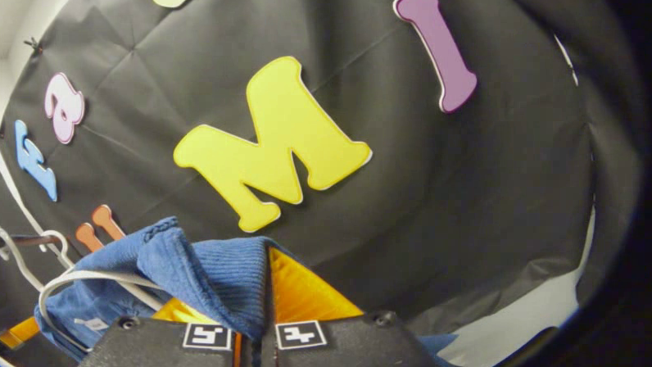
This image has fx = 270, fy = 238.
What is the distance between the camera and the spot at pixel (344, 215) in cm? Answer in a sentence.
I'd estimate 56.1 centimeters.

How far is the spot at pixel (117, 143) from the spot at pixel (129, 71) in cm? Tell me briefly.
Straight line: 20.9 centimeters.

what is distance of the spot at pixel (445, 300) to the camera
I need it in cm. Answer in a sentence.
That's 83.0 centimeters.

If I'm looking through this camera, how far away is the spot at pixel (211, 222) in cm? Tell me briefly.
About 56.3 centimeters from the camera.

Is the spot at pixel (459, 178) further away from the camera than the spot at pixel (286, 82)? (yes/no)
yes

